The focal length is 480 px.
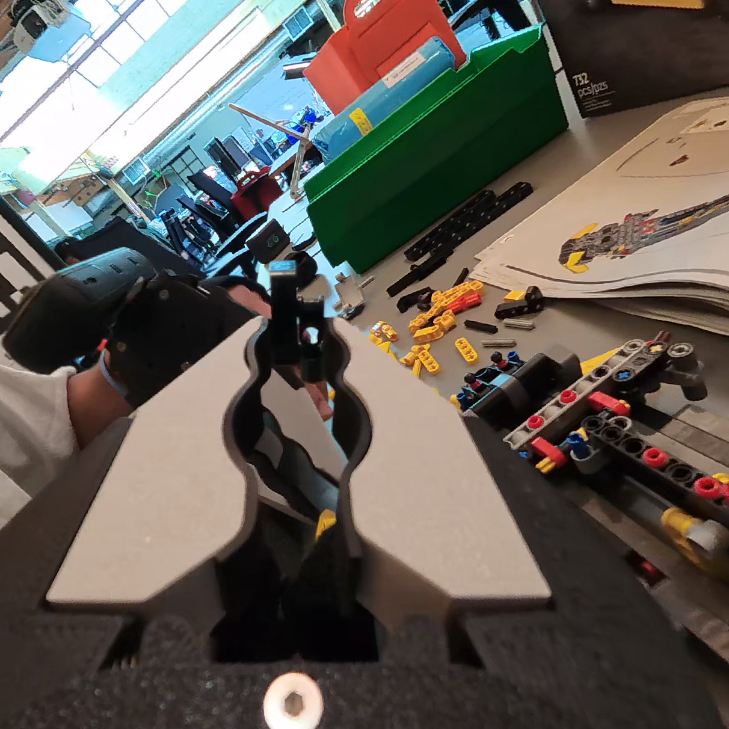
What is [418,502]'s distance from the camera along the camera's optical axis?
7.8 centimetres

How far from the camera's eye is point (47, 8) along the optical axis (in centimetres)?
360.9

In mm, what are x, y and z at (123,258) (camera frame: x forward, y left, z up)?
(251, 134, 58)

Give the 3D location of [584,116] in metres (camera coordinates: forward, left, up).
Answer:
(0.529, -0.214, 0.249)

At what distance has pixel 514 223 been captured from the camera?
0.45m

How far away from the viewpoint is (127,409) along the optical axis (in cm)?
39.9

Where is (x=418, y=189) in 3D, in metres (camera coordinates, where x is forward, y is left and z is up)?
(0.541, -0.052, 0.189)

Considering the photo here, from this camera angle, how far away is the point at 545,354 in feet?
0.76

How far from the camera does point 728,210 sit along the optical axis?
0.26 m

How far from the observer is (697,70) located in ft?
1.36

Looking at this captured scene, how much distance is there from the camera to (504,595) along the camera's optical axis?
66mm

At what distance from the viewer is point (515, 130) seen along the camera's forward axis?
20.89 inches
